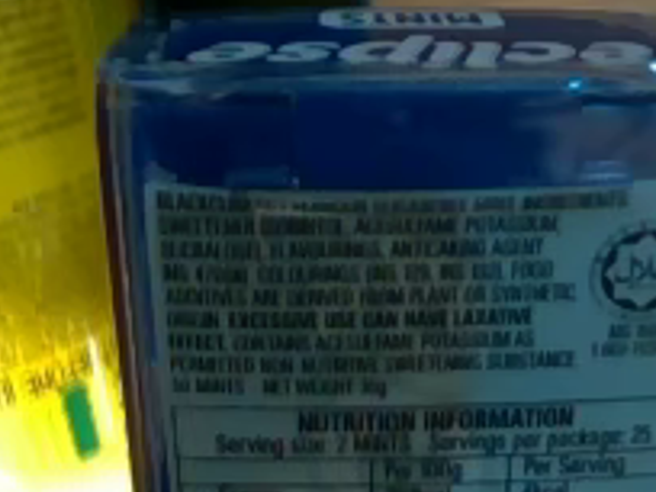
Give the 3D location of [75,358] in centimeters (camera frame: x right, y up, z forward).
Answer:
(-2.9, -1.3, 12.3)

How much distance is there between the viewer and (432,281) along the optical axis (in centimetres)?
6.3

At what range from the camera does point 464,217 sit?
0.202 feet

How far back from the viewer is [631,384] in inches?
2.57

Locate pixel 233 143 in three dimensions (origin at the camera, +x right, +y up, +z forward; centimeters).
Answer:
(-0.5, 0.6, 6.1)

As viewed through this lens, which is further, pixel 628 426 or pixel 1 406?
pixel 1 406

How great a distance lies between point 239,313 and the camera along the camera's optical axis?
2.53 inches

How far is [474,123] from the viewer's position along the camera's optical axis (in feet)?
0.20

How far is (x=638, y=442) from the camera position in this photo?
0.220 feet

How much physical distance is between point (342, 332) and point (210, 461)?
0.042 ft

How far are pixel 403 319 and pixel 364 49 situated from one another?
0.67 inches

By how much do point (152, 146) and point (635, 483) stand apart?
0.04 m

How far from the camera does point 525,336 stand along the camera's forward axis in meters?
0.06

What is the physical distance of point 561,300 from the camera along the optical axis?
63 mm

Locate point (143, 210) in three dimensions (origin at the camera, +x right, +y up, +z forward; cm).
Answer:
(-1.1, 0.2, 6.3)

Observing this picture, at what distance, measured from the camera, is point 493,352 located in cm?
6.4

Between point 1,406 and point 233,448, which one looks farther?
point 1,406
